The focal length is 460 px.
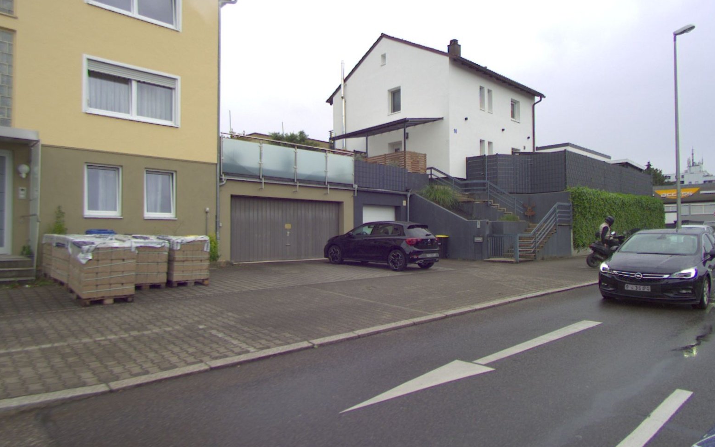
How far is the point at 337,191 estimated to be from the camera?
58.2ft

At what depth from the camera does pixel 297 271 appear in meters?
12.5

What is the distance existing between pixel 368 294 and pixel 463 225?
10.5 meters

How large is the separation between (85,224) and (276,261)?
5.93 meters

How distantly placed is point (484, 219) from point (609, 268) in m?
8.78

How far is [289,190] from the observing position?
16.2 meters

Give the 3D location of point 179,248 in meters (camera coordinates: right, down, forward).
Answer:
(-3.67, 0.49, 9.33)

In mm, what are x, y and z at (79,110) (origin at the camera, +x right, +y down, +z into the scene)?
(-7162, -2798, 11483)

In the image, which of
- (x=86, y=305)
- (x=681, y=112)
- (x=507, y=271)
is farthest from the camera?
(x=681, y=112)

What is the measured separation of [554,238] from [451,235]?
429cm

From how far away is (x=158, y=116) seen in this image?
13.2 m

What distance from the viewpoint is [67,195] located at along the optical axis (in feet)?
37.0

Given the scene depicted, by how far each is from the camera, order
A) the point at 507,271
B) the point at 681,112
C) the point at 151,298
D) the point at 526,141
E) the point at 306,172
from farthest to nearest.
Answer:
the point at 526,141 → the point at 681,112 → the point at 306,172 → the point at 507,271 → the point at 151,298

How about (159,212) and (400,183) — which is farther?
(400,183)

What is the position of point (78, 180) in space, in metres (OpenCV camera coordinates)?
(-7.17, -1.06, 11.46)

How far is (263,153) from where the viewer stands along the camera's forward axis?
15.4 meters

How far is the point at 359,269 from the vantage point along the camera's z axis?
13.4 metres

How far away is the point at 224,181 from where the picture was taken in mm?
14293

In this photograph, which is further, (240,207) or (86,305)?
(240,207)

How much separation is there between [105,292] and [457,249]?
1417cm

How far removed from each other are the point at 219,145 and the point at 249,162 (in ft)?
3.90

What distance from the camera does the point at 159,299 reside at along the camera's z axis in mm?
7950

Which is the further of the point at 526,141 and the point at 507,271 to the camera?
the point at 526,141
